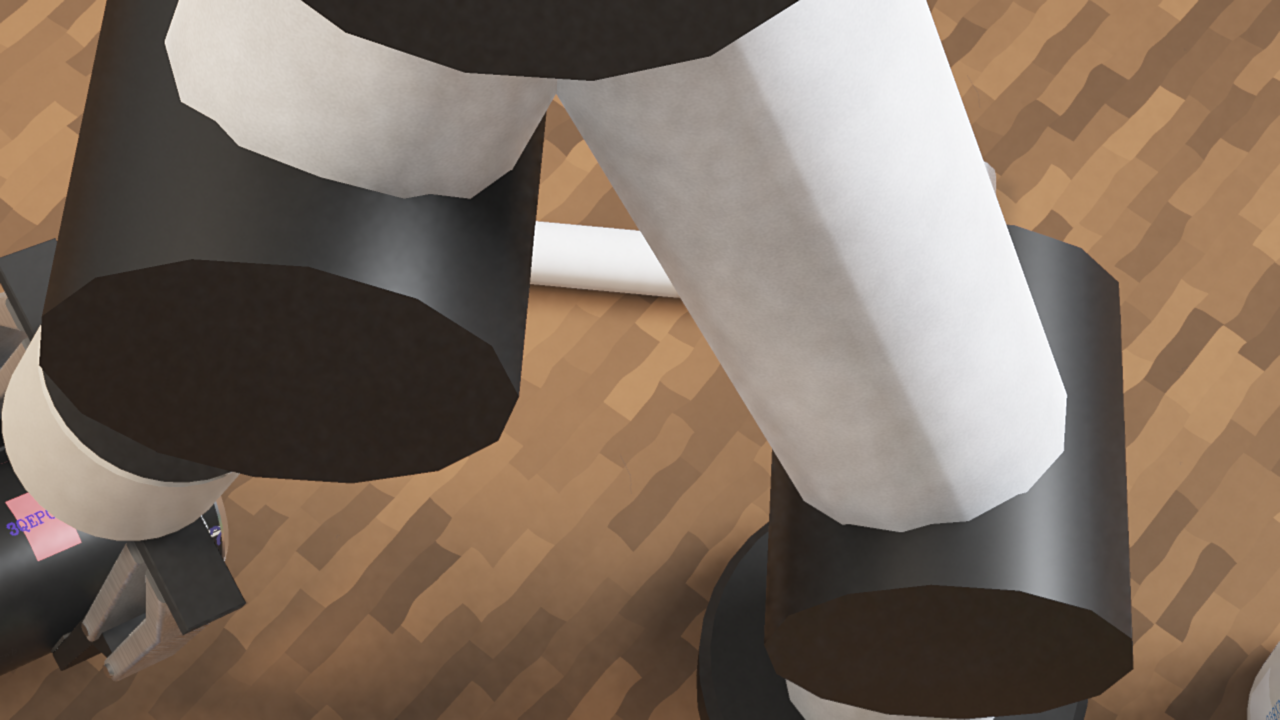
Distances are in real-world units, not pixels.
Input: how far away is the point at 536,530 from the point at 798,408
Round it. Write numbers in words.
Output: Thirteen inches.
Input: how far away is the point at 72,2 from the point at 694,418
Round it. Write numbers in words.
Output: Thirteen inches.
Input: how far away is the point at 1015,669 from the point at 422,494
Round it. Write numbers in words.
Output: Twelve inches.
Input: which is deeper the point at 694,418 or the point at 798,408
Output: The point at 694,418.
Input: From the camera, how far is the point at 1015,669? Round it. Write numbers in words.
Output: Twenty-seven inches.
